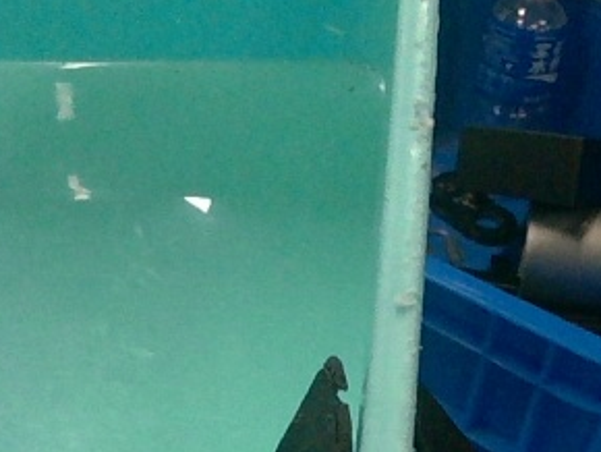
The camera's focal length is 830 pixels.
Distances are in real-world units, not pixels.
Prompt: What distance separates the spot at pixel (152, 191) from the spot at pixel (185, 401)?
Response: Straight-line distance, the spot at pixel (152, 191) to the spot at pixel (185, 401): 4.9 centimeters.

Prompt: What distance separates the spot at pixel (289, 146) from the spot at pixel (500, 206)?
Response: Straight-line distance, the spot at pixel (289, 146) to the spot at pixel (500, 206): 44.9 centimeters.

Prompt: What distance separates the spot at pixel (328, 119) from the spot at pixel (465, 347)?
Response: Straight-line distance, the spot at pixel (328, 119) to the spot at pixel (465, 347): 21.2 centimeters.

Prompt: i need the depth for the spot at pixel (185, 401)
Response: From the viewpoint of this photo, the spot at pixel (185, 401) is 16.8 centimeters away.

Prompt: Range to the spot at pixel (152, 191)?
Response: Relative to the camera, the spot at pixel (152, 191) sits at a depth of 18.9 centimeters.

